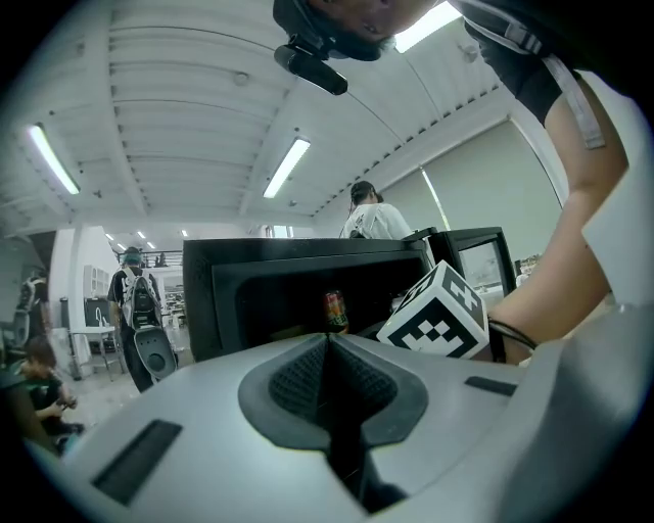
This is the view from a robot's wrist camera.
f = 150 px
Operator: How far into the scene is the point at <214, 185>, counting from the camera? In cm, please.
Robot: Approximately 216 cm
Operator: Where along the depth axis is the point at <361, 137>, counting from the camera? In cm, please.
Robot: Approximately 195 cm
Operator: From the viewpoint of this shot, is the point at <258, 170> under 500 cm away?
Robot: Yes
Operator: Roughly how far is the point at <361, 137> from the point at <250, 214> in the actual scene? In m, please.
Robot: Approximately 2.67 m
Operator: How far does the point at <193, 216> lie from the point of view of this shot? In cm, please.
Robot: Approximately 249 cm
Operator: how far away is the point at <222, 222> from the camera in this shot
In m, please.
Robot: Approximately 2.90 m
